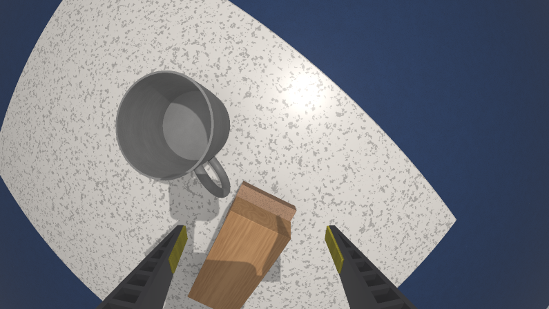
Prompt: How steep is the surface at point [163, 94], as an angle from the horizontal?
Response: 88 deg.

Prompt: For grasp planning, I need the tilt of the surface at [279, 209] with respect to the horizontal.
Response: 0 deg.

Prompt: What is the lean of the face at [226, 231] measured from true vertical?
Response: 81 deg.

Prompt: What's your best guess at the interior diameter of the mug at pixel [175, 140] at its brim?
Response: 0.09 m.

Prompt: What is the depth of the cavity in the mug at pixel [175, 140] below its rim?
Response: 0.10 m.

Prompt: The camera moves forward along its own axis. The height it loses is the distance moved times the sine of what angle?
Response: 84 deg.

